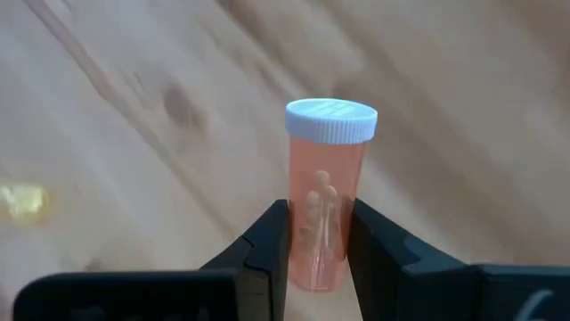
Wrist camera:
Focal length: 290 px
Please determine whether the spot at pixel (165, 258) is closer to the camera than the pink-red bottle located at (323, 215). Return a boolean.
False
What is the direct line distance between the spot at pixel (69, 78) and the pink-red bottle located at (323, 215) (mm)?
204 mm.
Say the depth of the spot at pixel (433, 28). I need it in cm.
18.5 cm.
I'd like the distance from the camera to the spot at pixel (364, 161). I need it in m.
0.176 m.
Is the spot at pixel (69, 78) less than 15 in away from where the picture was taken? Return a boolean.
True
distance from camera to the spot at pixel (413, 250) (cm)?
6.6 cm.
